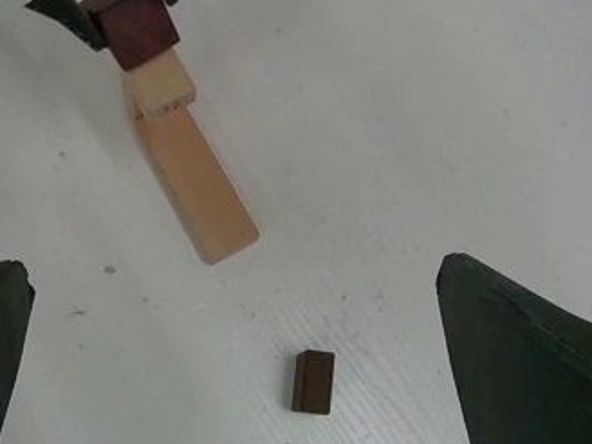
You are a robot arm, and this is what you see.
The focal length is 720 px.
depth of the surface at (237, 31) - 423 millimetres.
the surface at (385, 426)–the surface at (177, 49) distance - 240 millimetres.
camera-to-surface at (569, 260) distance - 419 millimetres.
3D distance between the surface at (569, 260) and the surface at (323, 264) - 144 millimetres.
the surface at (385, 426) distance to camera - 378 millimetres.
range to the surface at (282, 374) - 377 millimetres.
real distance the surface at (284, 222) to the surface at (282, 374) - 82 millimetres.
